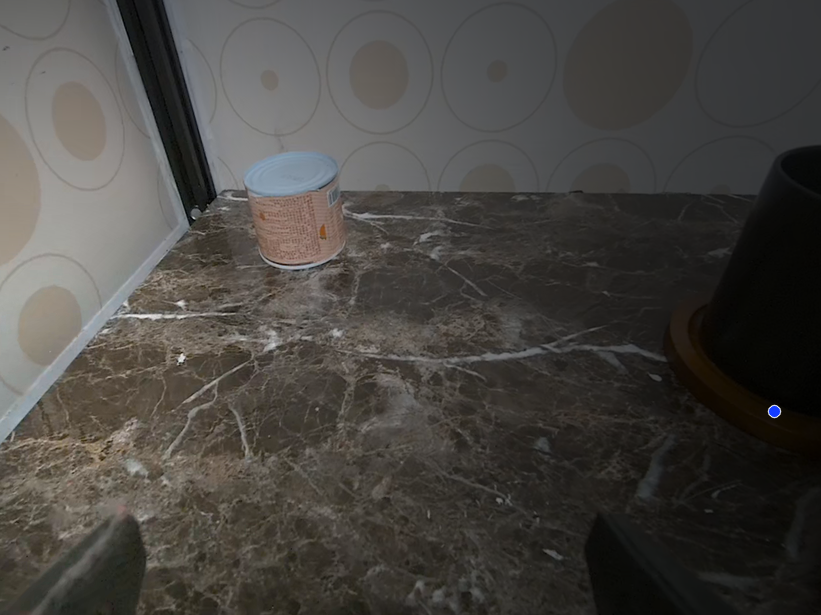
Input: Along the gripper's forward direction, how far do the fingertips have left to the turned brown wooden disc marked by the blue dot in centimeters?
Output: 10.6
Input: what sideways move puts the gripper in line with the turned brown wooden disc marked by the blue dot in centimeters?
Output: 19.7 to the right
